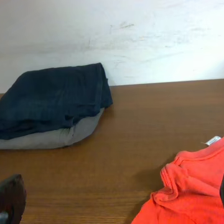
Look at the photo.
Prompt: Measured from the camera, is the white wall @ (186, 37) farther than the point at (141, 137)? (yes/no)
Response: yes

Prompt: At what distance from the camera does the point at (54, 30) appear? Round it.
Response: 58 cm

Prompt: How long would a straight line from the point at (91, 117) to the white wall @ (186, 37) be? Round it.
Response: 34 cm

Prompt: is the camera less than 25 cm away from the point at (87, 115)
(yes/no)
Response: no

